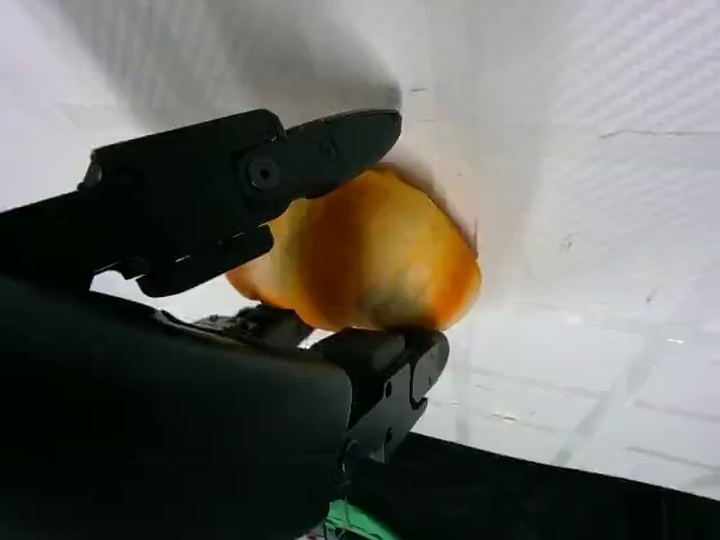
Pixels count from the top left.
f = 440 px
1. Which is farther out, pixel (x=696, y=486) or pixel (x=135, y=82)?
pixel (x=696, y=486)
2. Compare the depth of pixel (x=375, y=98) and pixel (x=493, y=297); which is closer to the camera?
pixel (x=375, y=98)
3. Report the depth value at pixel (x=591, y=260).
around 6 inches
4. Give the depth of pixel (x=141, y=122) relative to the camera.
around 7 inches
5. does pixel (x=705, y=357) exceed 20 inches in distance from the camera
no
6. dist pixel (x=493, y=297) to pixel (x=591, y=260)?
around 2 inches
